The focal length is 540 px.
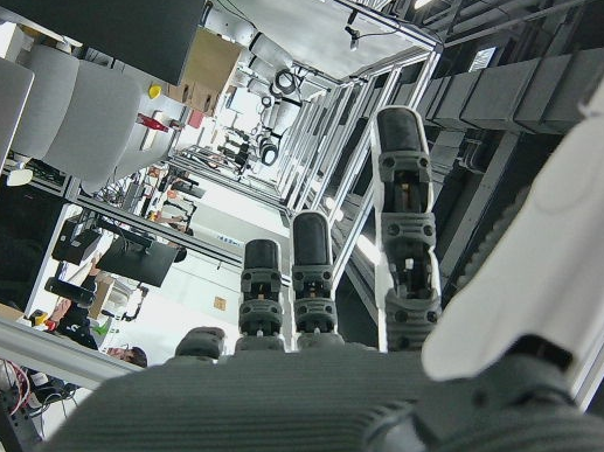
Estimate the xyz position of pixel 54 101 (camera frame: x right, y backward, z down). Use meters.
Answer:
(-0.898, -1.915, -0.454)

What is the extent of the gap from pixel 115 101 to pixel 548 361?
2.144 m

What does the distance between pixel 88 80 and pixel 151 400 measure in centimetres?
213.3

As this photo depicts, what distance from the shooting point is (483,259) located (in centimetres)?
10.5

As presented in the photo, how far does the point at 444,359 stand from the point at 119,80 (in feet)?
7.006

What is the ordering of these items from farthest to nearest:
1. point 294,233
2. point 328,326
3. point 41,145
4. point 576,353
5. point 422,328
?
point 41,145
point 294,233
point 328,326
point 422,328
point 576,353

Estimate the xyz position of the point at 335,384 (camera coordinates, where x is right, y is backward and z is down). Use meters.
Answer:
(0.006, -0.101, 0.029)

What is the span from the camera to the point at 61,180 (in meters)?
2.211

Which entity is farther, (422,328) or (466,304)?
(422,328)

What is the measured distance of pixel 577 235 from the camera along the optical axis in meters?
0.091

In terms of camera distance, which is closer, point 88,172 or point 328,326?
point 328,326

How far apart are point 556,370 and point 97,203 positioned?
237.9 centimetres

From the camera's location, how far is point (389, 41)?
94.49 inches

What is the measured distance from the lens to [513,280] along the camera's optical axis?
9.5 cm

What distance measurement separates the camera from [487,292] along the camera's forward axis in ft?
0.319

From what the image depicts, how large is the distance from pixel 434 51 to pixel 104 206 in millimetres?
1525

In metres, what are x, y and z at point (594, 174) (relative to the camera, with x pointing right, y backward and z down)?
(0.049, -0.093, -0.009)

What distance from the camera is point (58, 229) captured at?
2237 millimetres

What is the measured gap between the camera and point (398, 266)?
0.188 meters

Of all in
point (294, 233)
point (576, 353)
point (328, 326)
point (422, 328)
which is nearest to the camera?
point (576, 353)

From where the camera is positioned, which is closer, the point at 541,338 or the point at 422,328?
the point at 541,338

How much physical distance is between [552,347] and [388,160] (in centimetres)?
11.2

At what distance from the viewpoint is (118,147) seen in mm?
2071
